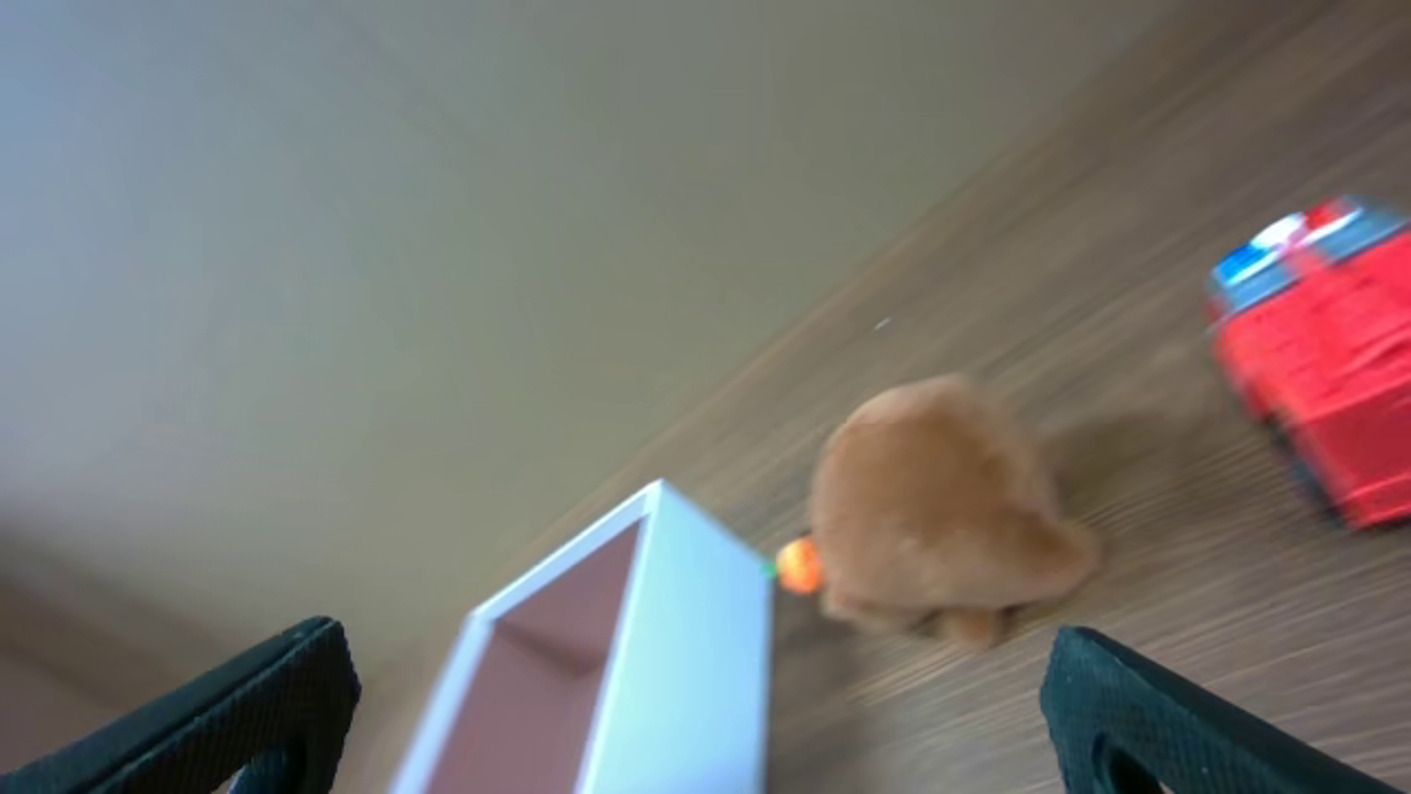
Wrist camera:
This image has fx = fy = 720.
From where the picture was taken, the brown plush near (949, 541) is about 0.252 meters away.
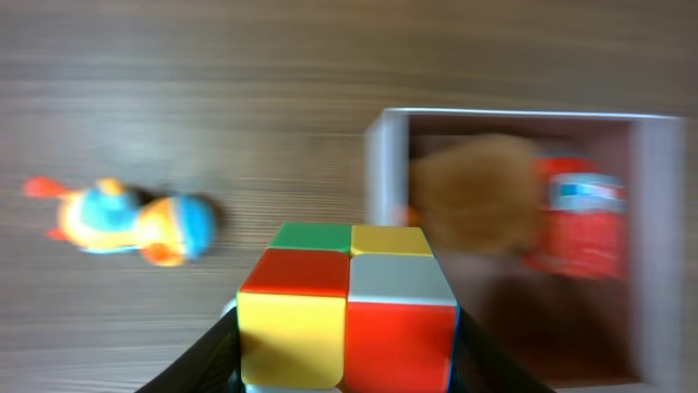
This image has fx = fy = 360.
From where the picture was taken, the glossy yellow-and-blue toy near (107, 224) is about 0.252 meters away.
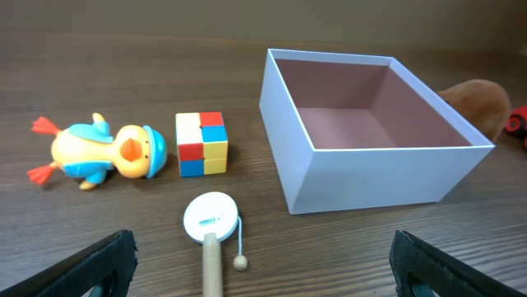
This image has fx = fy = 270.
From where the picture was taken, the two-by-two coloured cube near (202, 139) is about 0.266 meters away.
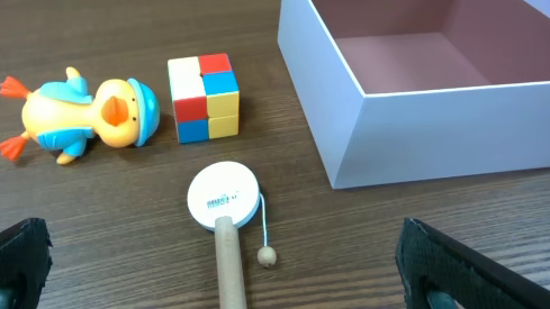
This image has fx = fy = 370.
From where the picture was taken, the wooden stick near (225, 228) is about 0.229 meters away.
